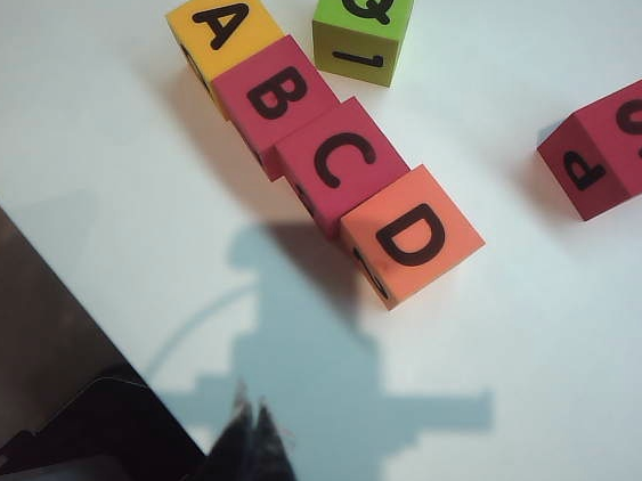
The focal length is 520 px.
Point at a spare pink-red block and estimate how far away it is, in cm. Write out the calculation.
Pixel: (606, 145)
Endpoints: (593, 102), (640, 194)
Apparent size = √((640 - 593)² + (194 - 102)²) = 103 px
Actual size ≈ 5.0 cm
Distance from the camera = focal length × actual size / apparent size = 520 × 5.0 / 103 = 25.2 cm
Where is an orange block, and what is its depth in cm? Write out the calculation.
Pixel: (412, 231)
Endpoints: (379, 192), (437, 277)
Apparent size = √((437 - 379)² + (277 - 192)²) = 103 px
Actual size ≈ 4.9 cm
Distance from the camera = focal length × actual size / apparent size = 520 × 4.9 / 103 = 24.7 cm
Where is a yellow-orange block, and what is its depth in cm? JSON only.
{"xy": [224, 27], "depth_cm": 28.5}
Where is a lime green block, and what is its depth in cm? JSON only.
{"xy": [368, 10], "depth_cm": 28.2}
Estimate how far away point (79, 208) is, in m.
0.319
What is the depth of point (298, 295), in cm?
29.6
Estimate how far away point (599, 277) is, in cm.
28.8
